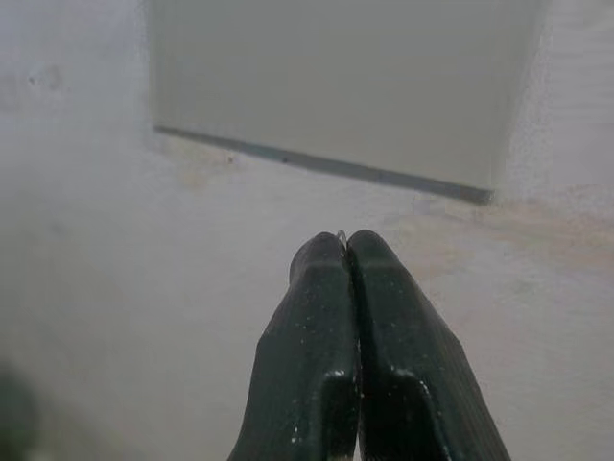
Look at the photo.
**Which one is deeper in the image, pixel column 464, row 372 or pixel column 599, row 44?
1: pixel column 599, row 44
2: pixel column 464, row 372**
1

**Can you tell me which is farther away, pixel column 305, row 51 or pixel column 592, row 180?
1: pixel column 305, row 51
2: pixel column 592, row 180**
1

**I'd like to know the distance between pixel column 599, row 44 and pixel column 592, row 180.
1: 11.1 centimetres
2: 7.4 centimetres
3: 24.9 centimetres
4: 16.6 centimetres**
2

**Does pixel column 323, row 99 appear deeper in the image than pixel column 237, row 293?
1: No
2: Yes**
1

**the depth at pixel column 63, row 79?
1: 25.8 centimetres
2: 104.2 centimetres
3: 41.1 centimetres
4: 65.5 centimetres**
3

**how far apart pixel column 305, row 51 and pixel column 464, row 372
1: 56.2 centimetres
2: 26.6 centimetres**
2

